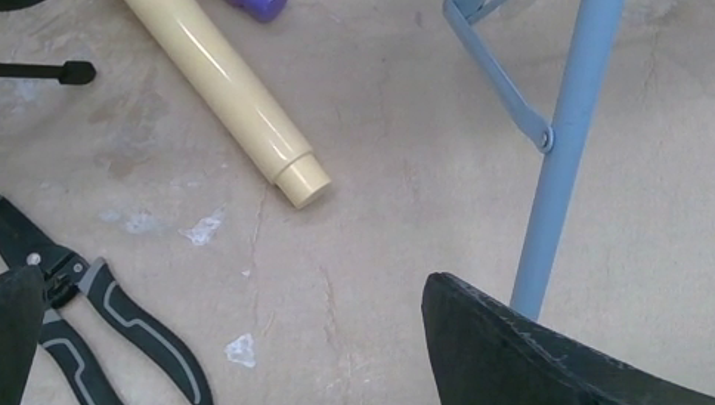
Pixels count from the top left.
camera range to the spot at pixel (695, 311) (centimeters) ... 38.1
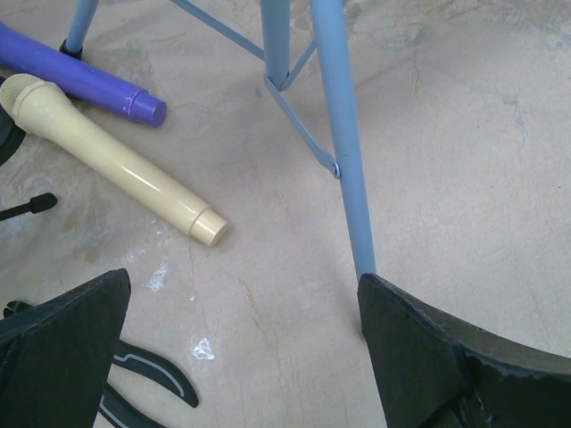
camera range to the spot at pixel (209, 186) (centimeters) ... 33.7
